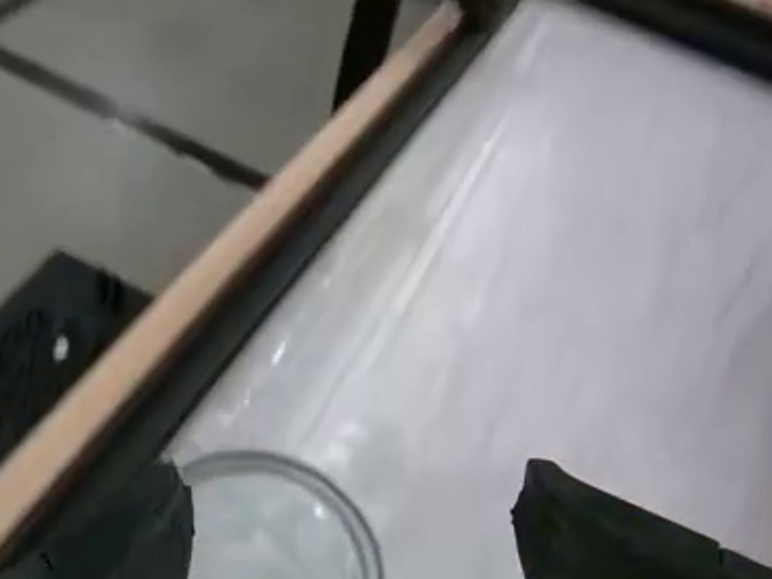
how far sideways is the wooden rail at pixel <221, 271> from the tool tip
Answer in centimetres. 4.1 left
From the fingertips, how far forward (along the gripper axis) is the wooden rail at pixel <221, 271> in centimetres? 20.4
